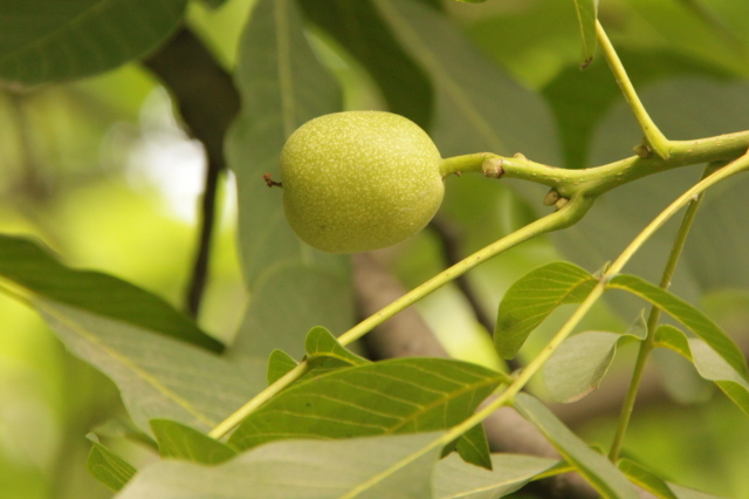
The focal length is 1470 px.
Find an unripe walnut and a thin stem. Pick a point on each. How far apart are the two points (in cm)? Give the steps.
Unripe walnut: pixel (359, 180), depth ≈ 36.1 cm
Thin stem: pixel (633, 98), depth ≈ 37.0 cm
Offset across the image ≈ 7.2 cm
Depth offset = 37.0 - 36.1 = 0.9 cm
Total distance = √(offset across the image² + depth offset²) = √(7.2² + 0.9²) = 7.3 cm
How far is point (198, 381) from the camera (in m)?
0.408
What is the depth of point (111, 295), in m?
0.452
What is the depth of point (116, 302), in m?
0.451
